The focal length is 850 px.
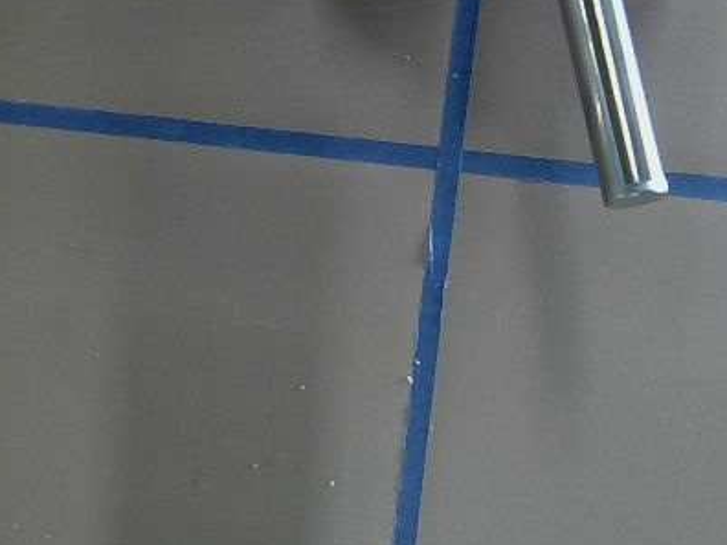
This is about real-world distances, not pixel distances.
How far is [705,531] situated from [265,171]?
0.242 meters

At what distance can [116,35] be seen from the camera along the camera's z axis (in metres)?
0.371

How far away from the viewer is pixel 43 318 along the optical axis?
0.375 metres

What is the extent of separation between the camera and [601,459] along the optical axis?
358 millimetres

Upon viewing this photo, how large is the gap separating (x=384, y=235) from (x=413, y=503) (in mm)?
116

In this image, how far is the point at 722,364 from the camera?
1.160ft

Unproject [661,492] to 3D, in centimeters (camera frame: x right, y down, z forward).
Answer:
(12.7, 9.3, 35.6)

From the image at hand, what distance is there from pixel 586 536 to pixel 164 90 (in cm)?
26.3

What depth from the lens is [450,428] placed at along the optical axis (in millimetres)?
362

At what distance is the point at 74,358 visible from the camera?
37.5cm

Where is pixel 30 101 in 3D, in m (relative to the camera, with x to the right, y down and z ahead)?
(-0.145, -0.074, 0.375)

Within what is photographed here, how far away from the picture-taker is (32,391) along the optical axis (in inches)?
14.81

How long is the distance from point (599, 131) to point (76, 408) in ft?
0.830

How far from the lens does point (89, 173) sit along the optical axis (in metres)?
0.373

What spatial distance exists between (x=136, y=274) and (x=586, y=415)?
0.665 feet

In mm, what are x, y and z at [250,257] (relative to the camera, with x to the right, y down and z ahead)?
(-49, -6, 368)

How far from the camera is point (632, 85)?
0.248 meters

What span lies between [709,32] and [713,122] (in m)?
0.038

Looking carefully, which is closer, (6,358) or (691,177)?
(691,177)
